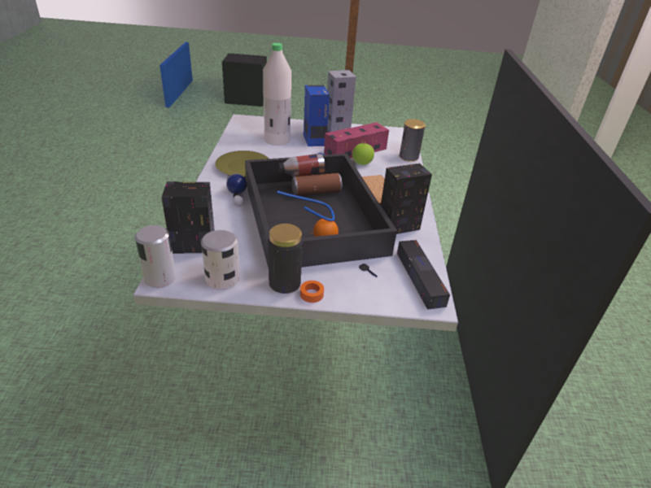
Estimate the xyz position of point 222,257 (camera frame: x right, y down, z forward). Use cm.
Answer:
(-20.9, 2.7, 97.6)

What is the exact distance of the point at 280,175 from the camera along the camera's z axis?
4.573 feet

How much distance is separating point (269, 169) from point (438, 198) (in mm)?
1566

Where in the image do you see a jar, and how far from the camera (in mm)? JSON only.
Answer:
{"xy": [285, 258], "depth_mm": 968}

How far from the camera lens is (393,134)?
173.3cm

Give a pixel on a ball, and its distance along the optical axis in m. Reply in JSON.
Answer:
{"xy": [236, 184], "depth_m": 1.306}

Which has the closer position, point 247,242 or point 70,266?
point 247,242

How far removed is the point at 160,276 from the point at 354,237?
427mm

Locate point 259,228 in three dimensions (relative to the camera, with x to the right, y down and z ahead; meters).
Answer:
(-0.163, -0.037, 1.188)

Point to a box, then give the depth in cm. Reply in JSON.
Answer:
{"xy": [405, 196], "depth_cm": 116.9}

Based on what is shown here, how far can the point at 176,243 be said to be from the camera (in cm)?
110.3

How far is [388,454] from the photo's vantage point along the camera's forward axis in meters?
1.475

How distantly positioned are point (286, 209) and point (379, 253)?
0.299 m

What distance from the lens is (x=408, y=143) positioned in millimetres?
1530

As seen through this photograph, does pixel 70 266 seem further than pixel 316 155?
Yes

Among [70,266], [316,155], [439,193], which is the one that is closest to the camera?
[316,155]

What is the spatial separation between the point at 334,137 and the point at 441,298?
0.707 meters

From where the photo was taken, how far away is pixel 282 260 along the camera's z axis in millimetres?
972

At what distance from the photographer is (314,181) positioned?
132.8 centimetres

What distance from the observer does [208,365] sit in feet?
5.579
